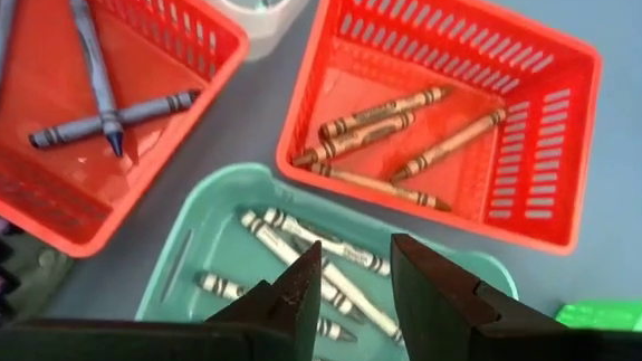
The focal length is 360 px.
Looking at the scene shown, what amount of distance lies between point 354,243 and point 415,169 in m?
0.06

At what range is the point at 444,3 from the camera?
188mm

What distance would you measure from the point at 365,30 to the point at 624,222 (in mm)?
225

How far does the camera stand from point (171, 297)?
156mm

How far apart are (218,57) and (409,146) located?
12.2 cm

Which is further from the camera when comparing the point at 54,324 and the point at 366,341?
the point at 366,341

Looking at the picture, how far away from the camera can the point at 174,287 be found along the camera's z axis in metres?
0.16

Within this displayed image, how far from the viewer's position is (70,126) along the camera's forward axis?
18.0 cm

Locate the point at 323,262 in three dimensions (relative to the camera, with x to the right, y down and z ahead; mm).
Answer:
(1, 45, 200)

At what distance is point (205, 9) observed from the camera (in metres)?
0.15

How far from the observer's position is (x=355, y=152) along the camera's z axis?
21.6cm

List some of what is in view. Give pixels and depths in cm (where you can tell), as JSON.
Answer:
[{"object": "teal tray", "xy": [204, 235]}, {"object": "red tray", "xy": [562, 106], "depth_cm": 20.5}]

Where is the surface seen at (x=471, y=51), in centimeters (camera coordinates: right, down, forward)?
(8.8, -7.5, 21.3)

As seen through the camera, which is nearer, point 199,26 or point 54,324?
point 54,324

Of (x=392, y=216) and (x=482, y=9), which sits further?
(x=392, y=216)

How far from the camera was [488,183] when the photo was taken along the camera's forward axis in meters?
0.23

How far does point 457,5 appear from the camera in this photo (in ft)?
0.61
